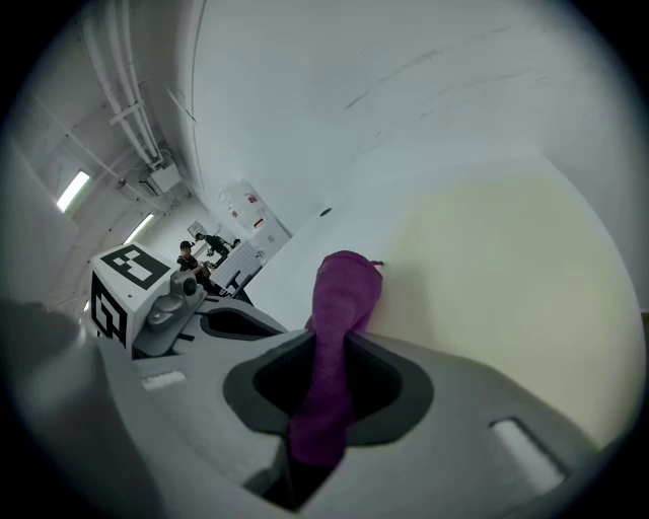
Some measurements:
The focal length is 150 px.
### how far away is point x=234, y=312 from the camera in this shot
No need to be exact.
I'd estimate 14cm.

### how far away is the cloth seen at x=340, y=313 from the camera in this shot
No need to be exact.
I'd estimate 10cm.

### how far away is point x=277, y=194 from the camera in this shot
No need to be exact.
I'd estimate 106cm.

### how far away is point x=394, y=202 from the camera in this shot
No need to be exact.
I'd estimate 39cm.

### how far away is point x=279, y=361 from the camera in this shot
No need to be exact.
I'd estimate 6cm.

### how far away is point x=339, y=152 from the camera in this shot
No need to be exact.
I'd estimate 54cm.

